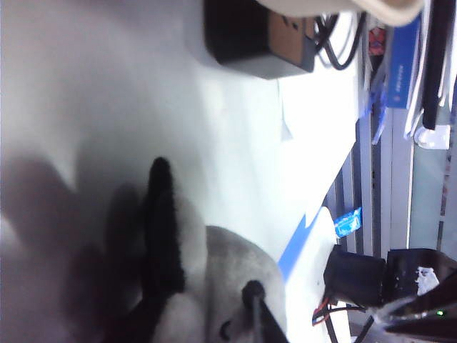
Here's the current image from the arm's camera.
Input: Is the pointing axis of your fingers within 2.4 cm of the octopus at (235, 286)?
A) Yes
B) No
Output: A) Yes
Input: How far does the arm still need to advance before the fingertips are even with the octopus at (235, 286)? In cm, please.
Output: 1.2 cm
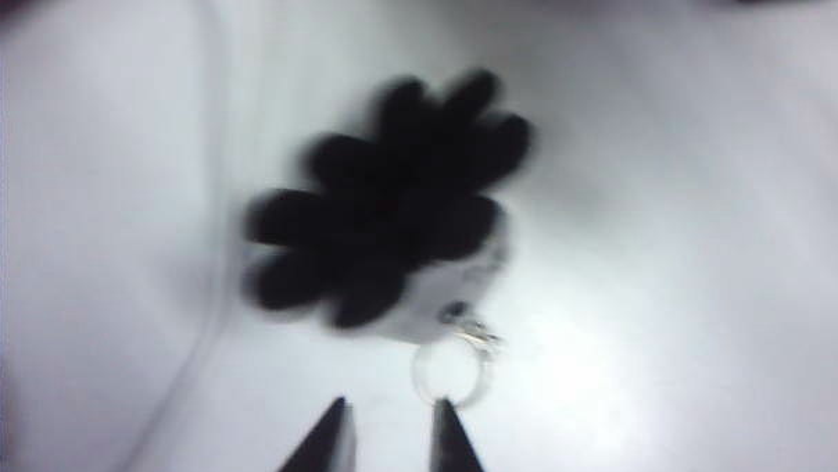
Input: Is the pointing axis of your fingers within 3 cm of the octopus at (394, 199)?
A) Yes
B) No
Output: A) Yes
Input: How far does the arm still need to advance before the fingertips are even with the octopus at (394, 199)?
A) 16.9 cm
B) 5.7 cm
C) 11.8 cm
D) 8.2 cm
Output: D) 8.2 cm
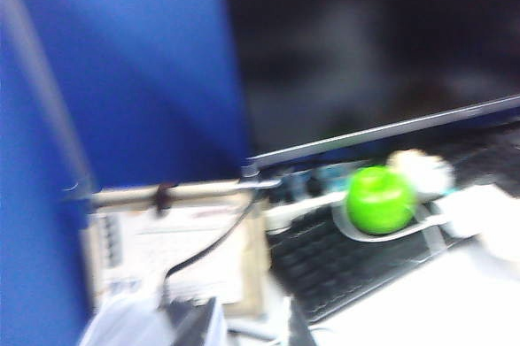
Input: How far does the arm still need to advance before the fingertips are even with the desk calendar at (178, 243)?
A) 18.9 cm
B) 57.9 cm
C) 27.5 cm
D) 39.9 cm
Output: C) 27.5 cm
